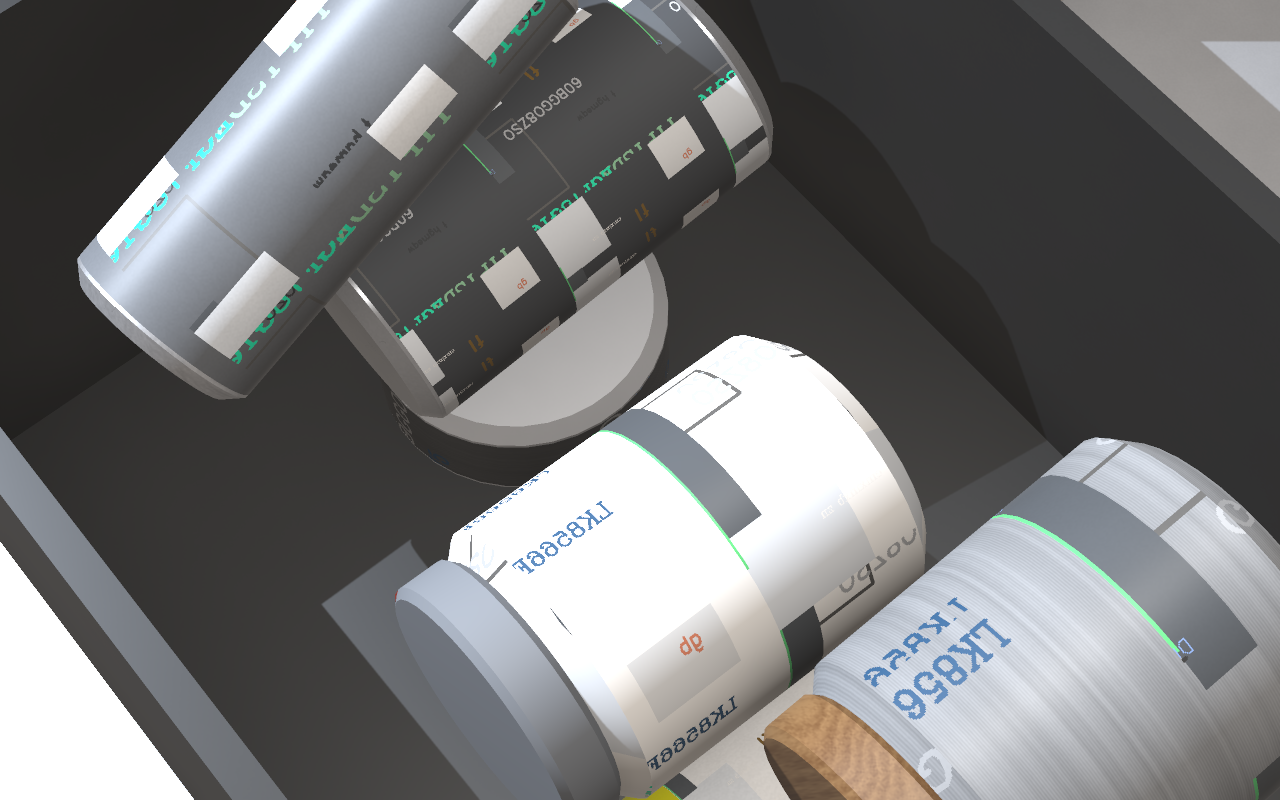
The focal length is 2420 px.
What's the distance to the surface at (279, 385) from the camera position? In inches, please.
~28.0 inches

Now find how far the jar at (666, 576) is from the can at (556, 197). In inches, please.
~5.1 inches

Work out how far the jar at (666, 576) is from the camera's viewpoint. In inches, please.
~21.0 inches

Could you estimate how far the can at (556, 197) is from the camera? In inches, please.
~24.4 inches

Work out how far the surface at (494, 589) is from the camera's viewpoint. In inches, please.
~21.1 inches

